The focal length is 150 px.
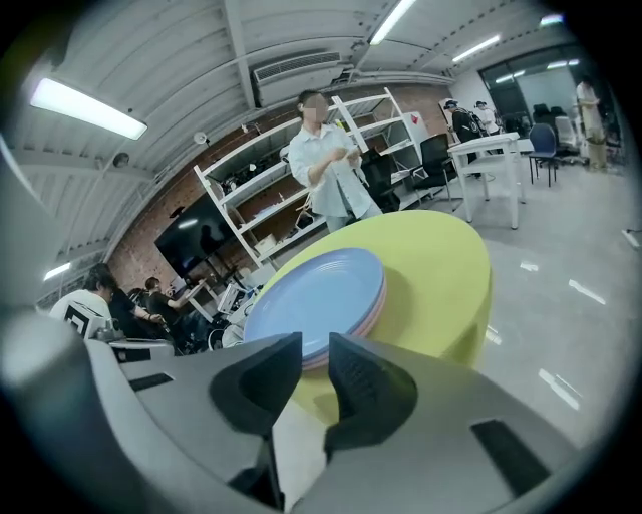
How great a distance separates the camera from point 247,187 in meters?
1.569

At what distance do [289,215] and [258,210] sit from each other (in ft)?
1.628

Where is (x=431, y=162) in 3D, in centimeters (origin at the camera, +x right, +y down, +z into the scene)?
(157.5, -135.7, 158.0)

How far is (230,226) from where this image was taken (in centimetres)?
163.6

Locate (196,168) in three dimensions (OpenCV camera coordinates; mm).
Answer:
(-1437, -1095, 1345)

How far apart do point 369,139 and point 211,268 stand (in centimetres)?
342.7

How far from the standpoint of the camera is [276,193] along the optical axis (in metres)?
2.215

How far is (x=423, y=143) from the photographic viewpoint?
1583 millimetres

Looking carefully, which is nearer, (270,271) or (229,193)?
(229,193)

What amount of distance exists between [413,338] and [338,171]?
104.2 centimetres

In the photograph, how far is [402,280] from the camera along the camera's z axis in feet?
0.749

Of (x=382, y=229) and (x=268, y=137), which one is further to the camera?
(x=268, y=137)

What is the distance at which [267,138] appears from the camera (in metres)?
1.494

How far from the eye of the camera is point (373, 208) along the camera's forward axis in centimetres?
102.9

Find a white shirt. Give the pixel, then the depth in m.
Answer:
(344, 190), 0.965 m

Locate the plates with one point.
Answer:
[315, 292]

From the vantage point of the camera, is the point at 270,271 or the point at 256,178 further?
the point at 270,271

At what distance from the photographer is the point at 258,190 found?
6.901 feet

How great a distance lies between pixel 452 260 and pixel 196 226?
94.77 inches
